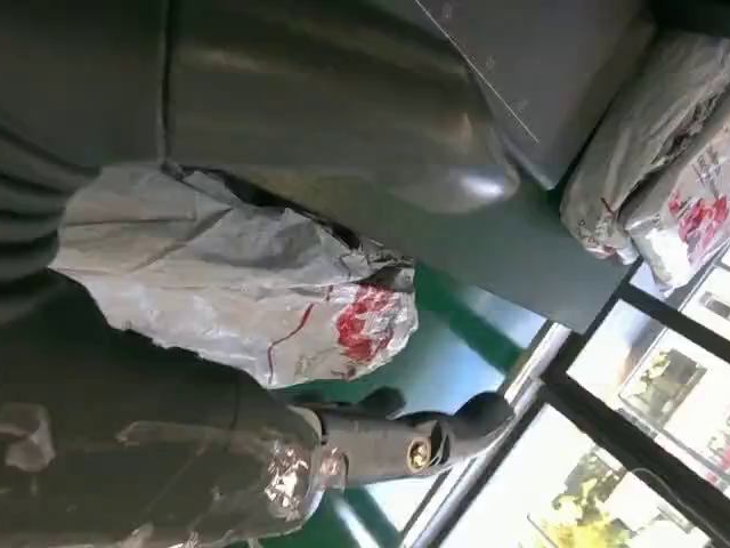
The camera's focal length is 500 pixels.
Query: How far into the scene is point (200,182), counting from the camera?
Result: 26.9 centimeters
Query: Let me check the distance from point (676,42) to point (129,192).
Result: 42.4 centimeters
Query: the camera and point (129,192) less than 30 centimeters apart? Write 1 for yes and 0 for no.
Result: 1
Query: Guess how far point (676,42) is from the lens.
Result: 38.9 centimeters
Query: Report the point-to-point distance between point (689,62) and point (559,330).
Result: 49.7 centimeters
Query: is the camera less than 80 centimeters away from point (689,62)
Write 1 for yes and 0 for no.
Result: 1
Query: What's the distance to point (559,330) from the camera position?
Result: 80.2 centimeters
